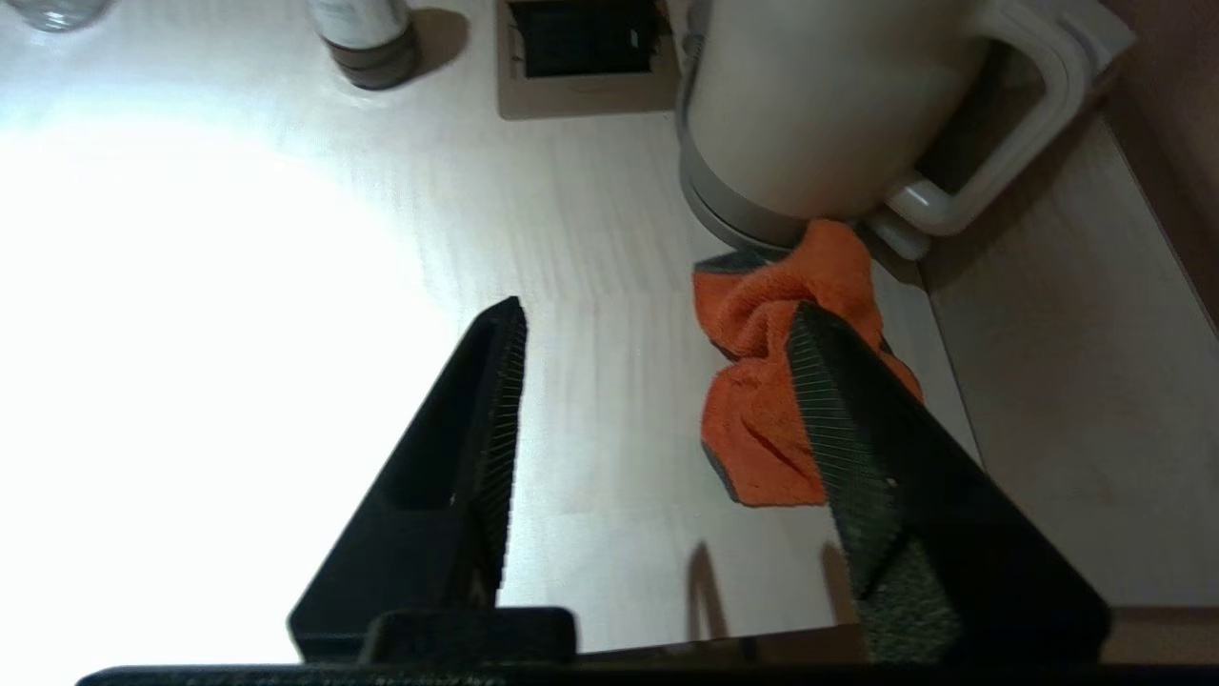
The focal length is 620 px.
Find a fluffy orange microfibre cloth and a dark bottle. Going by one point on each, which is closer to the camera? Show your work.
Fluffy orange microfibre cloth: pixel (750, 292), depth ≈ 33.3 cm
Dark bottle: pixel (362, 34), depth ≈ 41.0 cm
Depths: 33.3 < 41.0
Closer to the camera: fluffy orange microfibre cloth
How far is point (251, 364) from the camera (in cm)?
37.1
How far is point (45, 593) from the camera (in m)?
0.320
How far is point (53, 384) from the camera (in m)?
0.364
